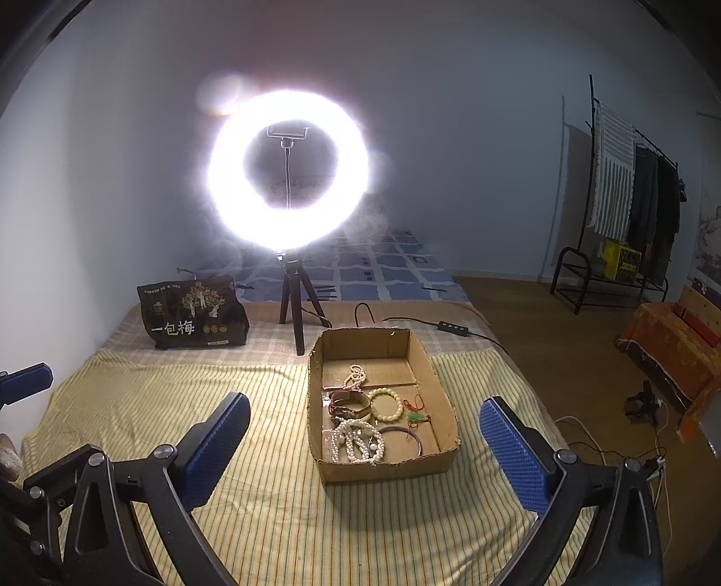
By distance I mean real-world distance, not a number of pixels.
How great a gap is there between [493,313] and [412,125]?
4.041 ft

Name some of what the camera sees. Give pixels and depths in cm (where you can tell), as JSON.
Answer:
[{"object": "white pearl strand", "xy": [356, 444]}, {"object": "cream bead bracelet", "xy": [386, 405]}, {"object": "brown band", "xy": [349, 401]}, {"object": "thin dark bangle", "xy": [406, 435]}, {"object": "shallow cardboard box", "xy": [383, 464], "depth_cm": 25.3}, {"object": "small beaded chain", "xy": [355, 377]}]

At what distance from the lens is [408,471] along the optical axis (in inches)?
10.90

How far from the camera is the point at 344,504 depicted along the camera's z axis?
0.862ft

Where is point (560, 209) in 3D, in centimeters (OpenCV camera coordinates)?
(152.9, -80.2, 163.9)

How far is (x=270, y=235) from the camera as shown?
0.460m

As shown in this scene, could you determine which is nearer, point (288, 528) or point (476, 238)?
point (288, 528)

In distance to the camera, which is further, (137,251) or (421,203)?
(421,203)

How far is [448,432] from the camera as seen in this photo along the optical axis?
1.049 feet

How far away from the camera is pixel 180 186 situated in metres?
0.797

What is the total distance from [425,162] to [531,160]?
81.2cm

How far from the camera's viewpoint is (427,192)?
1620 mm

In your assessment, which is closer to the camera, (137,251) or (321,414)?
(321,414)

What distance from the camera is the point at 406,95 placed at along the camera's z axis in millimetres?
1302

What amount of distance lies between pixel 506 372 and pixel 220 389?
1.683ft

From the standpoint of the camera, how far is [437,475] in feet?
0.977

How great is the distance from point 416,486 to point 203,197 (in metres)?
1.258

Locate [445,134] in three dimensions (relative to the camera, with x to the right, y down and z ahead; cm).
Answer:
(51.9, -113.0, 143.0)
